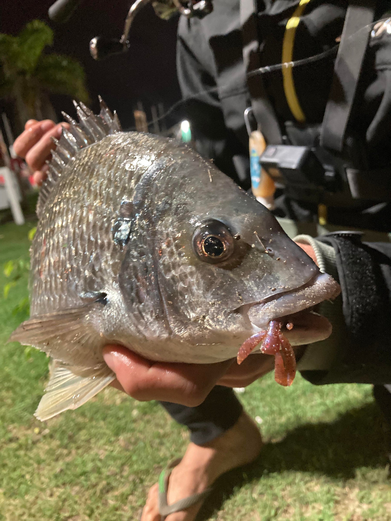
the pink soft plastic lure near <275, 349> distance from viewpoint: 29.9 centimeters
